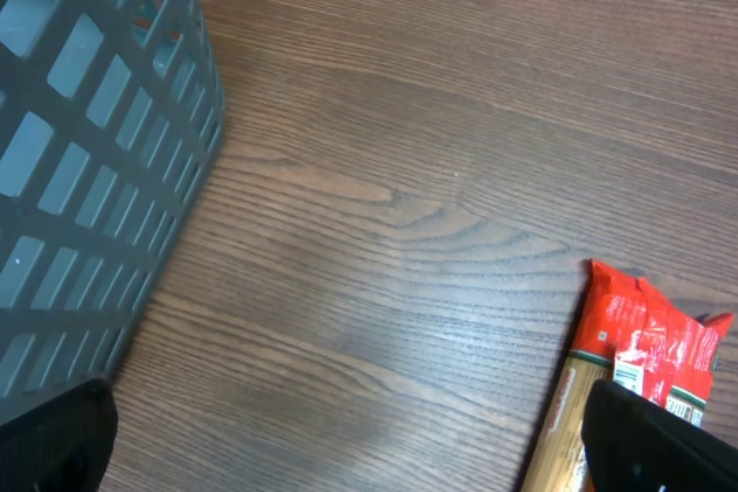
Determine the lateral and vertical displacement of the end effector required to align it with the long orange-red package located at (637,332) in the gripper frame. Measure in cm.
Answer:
The gripper should go 18.2 cm right and 9.4 cm down.
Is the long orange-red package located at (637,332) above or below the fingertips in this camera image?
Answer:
The long orange-red package located at (637,332) appears above the fingertips in the camera image.
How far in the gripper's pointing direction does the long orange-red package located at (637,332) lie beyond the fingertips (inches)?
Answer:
Roughly 5.9 in.
